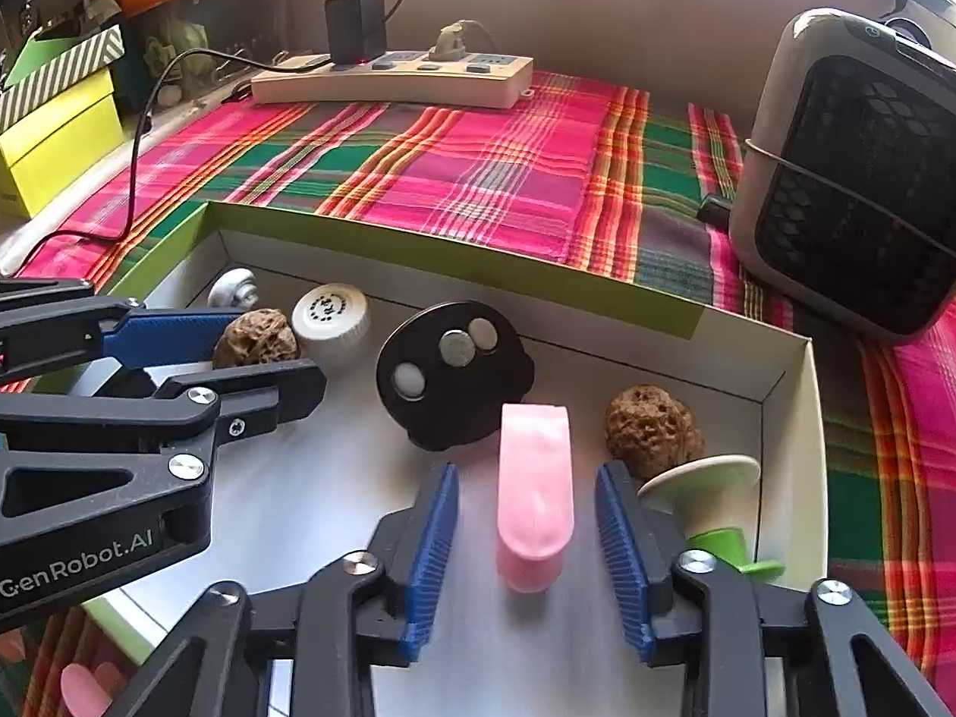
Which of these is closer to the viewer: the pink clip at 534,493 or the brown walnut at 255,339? The pink clip
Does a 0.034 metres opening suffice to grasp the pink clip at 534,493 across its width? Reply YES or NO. YES
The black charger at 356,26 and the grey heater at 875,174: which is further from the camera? The black charger
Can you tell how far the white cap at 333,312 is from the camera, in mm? 144 millimetres
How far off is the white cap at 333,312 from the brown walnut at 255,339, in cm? 2.8 centimetres
